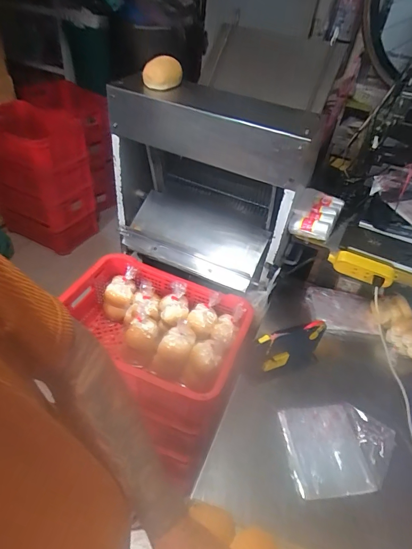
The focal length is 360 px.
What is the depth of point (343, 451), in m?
0.755
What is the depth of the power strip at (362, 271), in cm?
96.8
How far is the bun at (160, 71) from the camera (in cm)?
96.4
